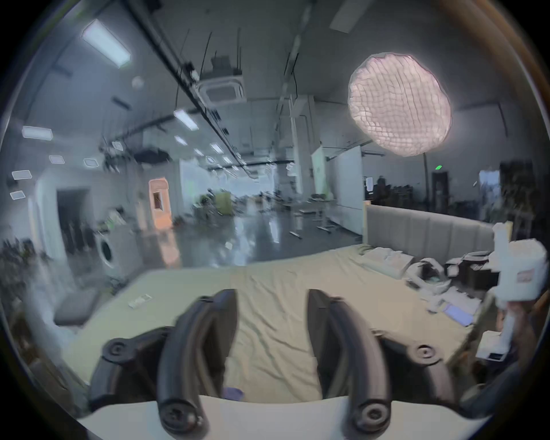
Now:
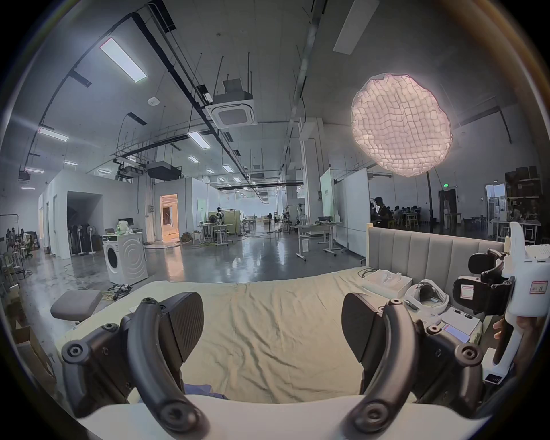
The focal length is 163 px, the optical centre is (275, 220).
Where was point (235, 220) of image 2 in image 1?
[226, 201]
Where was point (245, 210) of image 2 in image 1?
[235, 189]
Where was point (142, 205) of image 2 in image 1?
[131, 193]
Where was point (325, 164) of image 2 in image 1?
[316, 142]
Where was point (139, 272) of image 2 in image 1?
[134, 263]
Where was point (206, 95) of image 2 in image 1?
[193, 73]
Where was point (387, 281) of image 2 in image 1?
[388, 259]
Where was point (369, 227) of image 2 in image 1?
[366, 205]
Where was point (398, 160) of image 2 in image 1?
[396, 139]
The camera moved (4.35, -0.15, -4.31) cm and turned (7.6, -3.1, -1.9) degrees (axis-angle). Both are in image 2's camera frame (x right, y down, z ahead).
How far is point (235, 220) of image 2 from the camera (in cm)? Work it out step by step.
Match in image 1: (226, 201)
Lens distortion: small
Corrected for the turn = (226, 201) rotated by (-7.6, 3.1, 1.9) degrees = (236, 221)
Shift in x = 236 - 235 = 1 px, too small to triangulate
Depth ≈ 707.5 cm
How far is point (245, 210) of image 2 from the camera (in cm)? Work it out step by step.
Match in image 1: (235, 189)
Lens distortion: small
Corrected for the turn = (235, 189) rotated by (-7.6, 3.1, 1.9) degrees = (245, 210)
Shift in x = 245 - 245 = 0 px, too small to triangulate
Depth ≈ 740.8 cm
